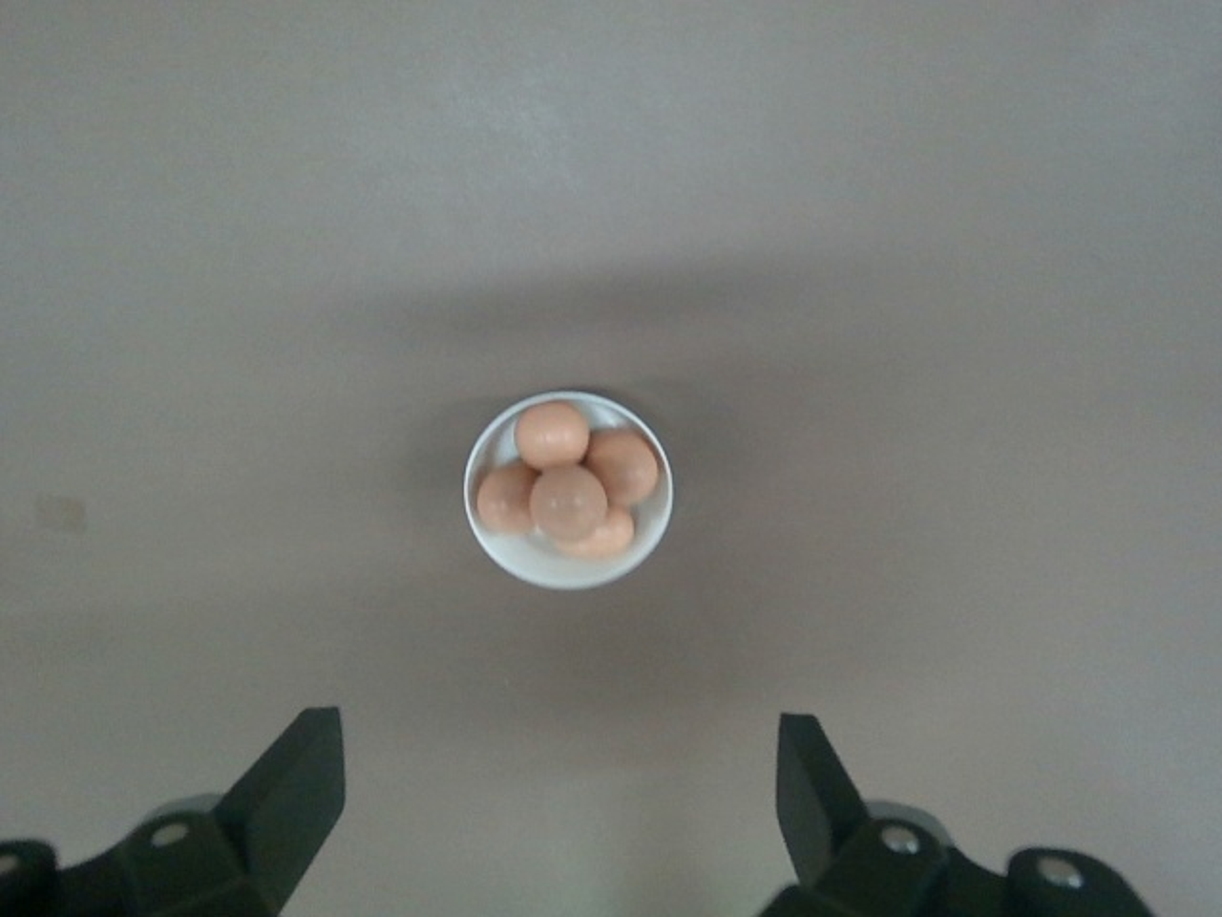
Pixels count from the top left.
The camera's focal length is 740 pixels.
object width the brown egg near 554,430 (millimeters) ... 40
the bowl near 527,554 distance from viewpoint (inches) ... 17.4
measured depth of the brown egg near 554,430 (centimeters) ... 40.1
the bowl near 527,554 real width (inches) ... 4.7
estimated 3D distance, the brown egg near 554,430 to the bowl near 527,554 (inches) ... 3.3
